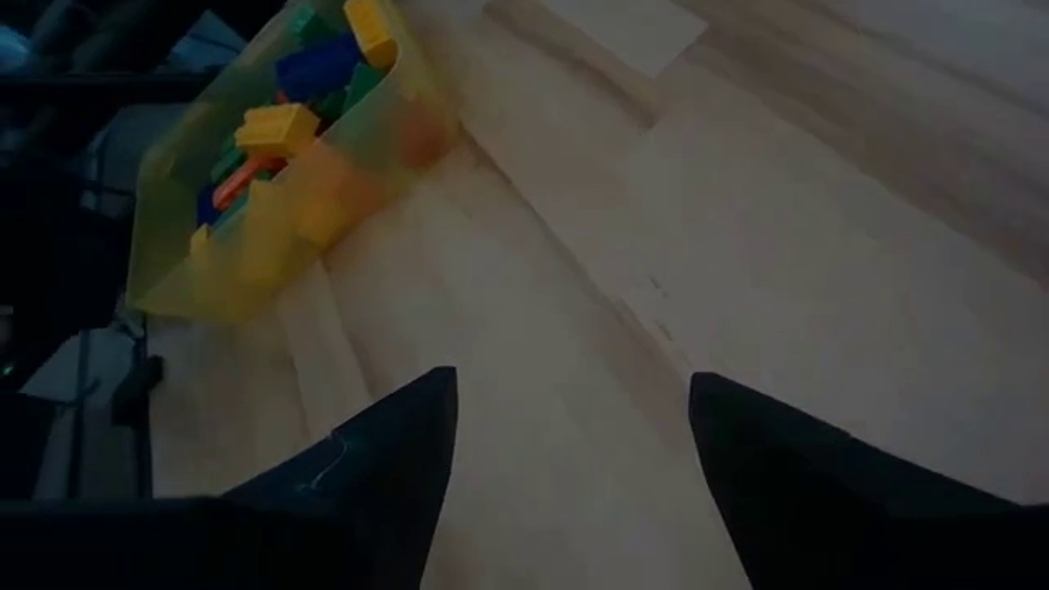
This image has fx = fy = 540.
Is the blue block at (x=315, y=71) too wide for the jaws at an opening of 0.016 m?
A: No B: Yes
B: Yes
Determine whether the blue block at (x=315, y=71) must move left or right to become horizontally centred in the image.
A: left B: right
B: right
